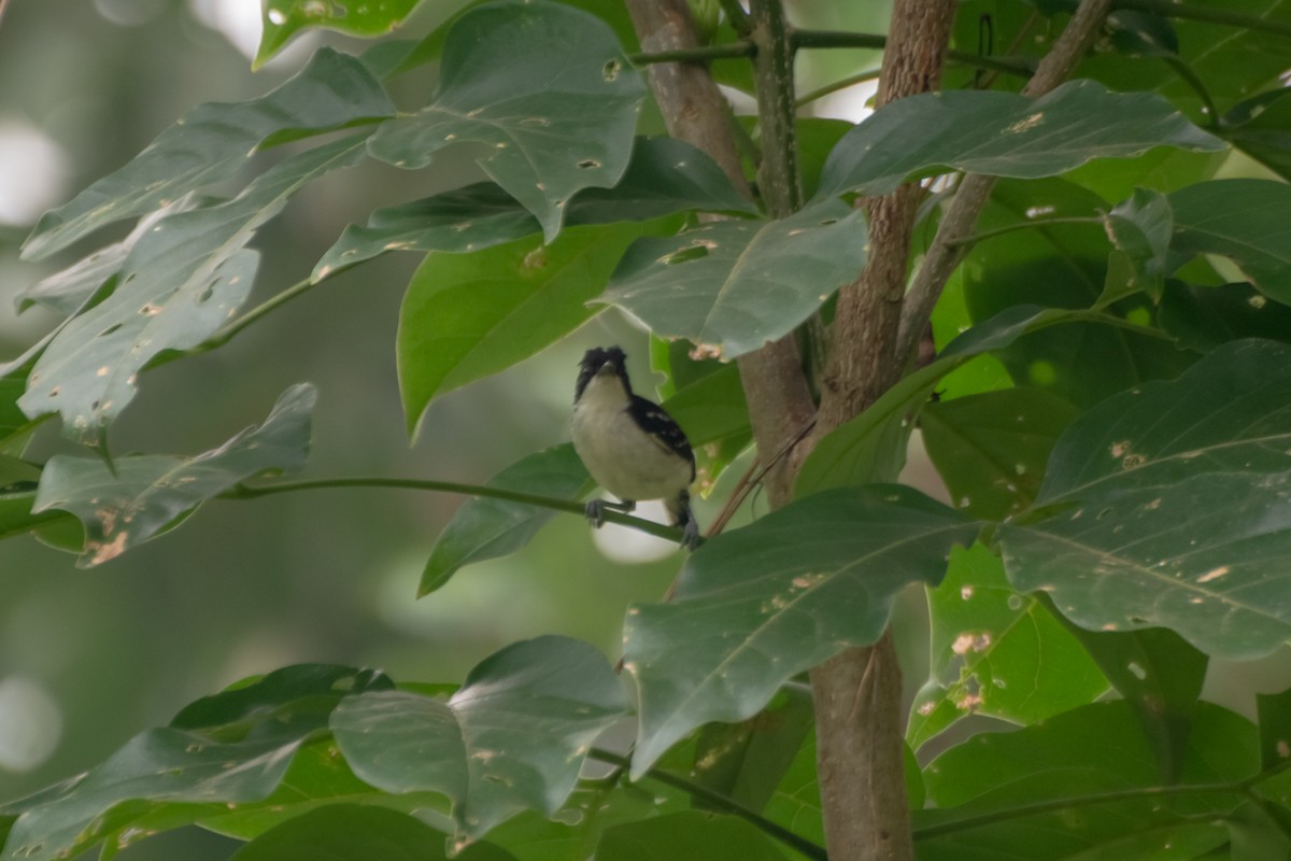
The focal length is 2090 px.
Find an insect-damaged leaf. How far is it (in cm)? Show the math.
Pixel: (1002, 135)
Opposite edges: (832, 154), (1222, 142)
Size in pixels = √((1222 − 832)² + (154 − 142)²) = 390 px
Physical size ≈ 15.3 cm
Distance from the camera = focal length × physical size / size in pixels = 2090 × 15.3 / 390 = 82.0 cm
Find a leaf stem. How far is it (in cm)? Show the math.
Pixel: (452, 488)
Opposite edges: (224, 492), (680, 531)
Size in pixels = √((680 − 224)² + (531 − 492)²) = 458 px
Physical size ≈ 20.4 cm
Distance from the camera = focal length × physical size / size in pixels = 2090 × 20.4 / 458 = 93.1 cm
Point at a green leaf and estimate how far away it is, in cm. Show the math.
Pixel: (508, 220)
Opposite edges: (317, 263), (724, 177)
Size in pixels = √((724 − 317)² + (263 − 177)²) = 416 px
Physical size ≈ 17.0 cm
Distance from the camera = focal length × physical size / size in pixels = 2090 × 17.0 / 416 = 85.4 cm
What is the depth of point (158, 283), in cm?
79.6
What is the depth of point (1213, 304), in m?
0.97
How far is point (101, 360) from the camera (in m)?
0.77
